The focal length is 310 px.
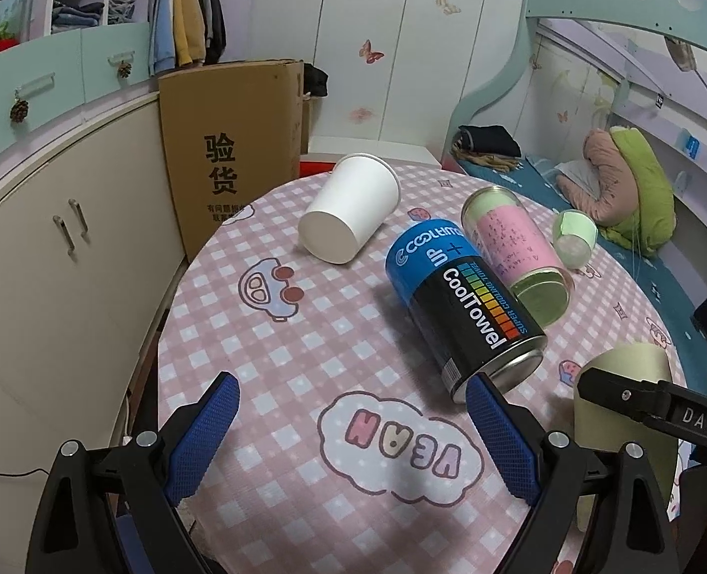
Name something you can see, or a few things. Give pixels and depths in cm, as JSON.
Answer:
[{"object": "cardboard box", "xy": [232, 149], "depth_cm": 85.4}, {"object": "small green cup", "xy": [574, 231], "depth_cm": 27.4}, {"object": "white paper cup", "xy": [352, 209], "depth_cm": 23.2}]

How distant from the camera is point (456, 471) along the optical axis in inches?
5.56

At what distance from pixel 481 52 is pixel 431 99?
0.417 m

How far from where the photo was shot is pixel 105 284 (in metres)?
0.625

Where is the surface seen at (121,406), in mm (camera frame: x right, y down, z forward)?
(-702, 358, 675)

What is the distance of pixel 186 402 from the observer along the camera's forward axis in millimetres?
152

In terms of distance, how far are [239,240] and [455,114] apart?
1.600 metres

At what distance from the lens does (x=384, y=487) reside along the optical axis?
0.438 feet

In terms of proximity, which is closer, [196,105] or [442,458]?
[442,458]

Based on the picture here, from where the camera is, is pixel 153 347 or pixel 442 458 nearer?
pixel 442 458

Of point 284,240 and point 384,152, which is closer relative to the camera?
point 284,240

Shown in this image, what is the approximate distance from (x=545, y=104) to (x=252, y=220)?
191.9 cm

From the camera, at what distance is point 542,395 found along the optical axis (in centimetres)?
18.0

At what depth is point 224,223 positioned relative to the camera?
0.286 metres

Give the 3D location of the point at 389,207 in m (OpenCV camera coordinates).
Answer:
(0.033, -0.072, 0.270)

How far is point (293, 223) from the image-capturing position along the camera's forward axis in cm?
29.7

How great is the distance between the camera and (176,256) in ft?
3.509

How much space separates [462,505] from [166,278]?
1.168 meters
